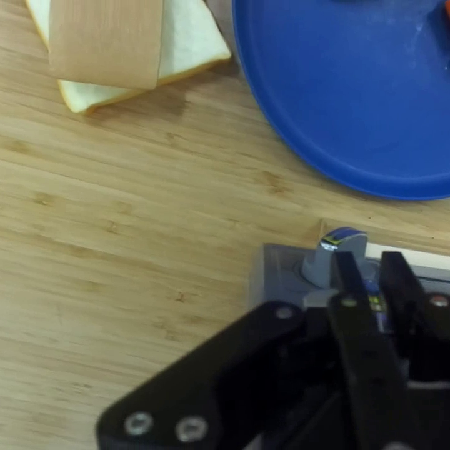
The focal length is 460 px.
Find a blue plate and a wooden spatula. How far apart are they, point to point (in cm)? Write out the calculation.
Blue plate: pixel (379, 104), depth ≈ 31.1 cm
Wooden spatula: pixel (104, 30), depth ≈ 25.7 cm
Gap across the image ≈ 16.7 cm
Depth gap = 31.1 - 25.7 = 5.4 cm
Straight-line distance = sqrt(gap across the image^2 + depth gap^2) = sqrt(16.7^2 + 5.4^2) = 17.6 cm
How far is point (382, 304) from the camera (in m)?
0.155
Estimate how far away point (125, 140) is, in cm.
30.8
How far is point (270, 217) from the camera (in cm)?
32.5
